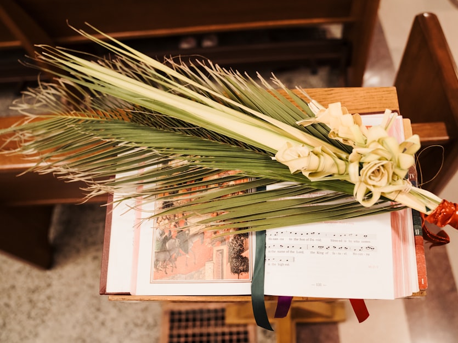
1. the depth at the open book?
67.6 centimetres
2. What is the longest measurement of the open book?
46.0 centimetres
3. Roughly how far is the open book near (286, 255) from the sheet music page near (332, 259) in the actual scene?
6.5 centimetres
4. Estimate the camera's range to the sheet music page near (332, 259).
67.0 centimetres
